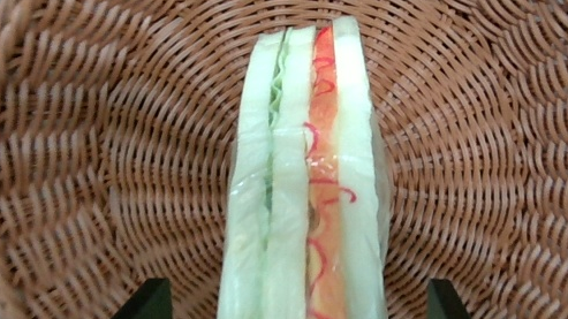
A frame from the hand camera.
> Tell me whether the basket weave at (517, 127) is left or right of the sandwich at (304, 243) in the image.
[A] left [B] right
B
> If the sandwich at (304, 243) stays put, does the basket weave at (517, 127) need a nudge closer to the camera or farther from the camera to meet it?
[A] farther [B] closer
B
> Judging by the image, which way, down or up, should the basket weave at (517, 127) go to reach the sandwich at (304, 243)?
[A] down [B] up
A
